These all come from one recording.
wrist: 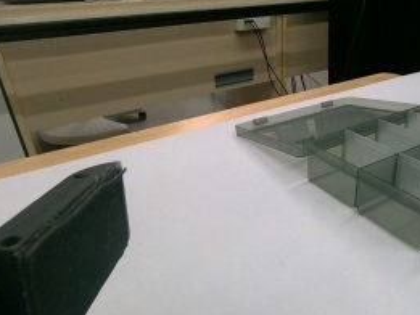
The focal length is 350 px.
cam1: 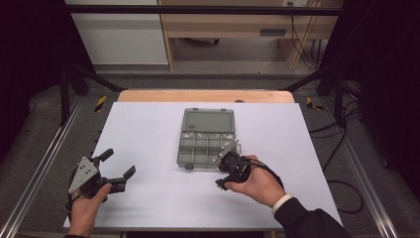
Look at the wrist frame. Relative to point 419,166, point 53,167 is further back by 6 in.
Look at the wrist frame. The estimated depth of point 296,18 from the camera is 60 in.
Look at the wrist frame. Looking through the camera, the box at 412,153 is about 11 in away.
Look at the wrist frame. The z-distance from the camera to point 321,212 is 11 in.
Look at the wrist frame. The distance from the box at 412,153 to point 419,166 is 1 in.
